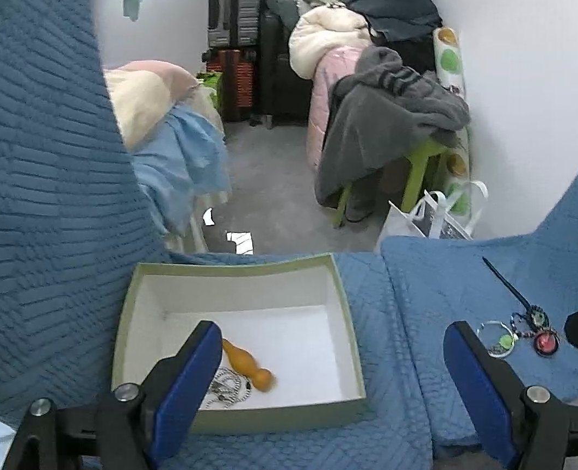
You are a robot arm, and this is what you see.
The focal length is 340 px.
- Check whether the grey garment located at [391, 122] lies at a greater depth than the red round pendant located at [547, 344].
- Yes.
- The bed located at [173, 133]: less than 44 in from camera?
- Yes.
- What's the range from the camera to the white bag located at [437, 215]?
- 26 in.
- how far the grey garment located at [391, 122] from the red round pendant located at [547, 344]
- 25 in.
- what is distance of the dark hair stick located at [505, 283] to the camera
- 20 in.
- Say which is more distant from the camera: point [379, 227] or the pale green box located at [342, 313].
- Point [379, 227].
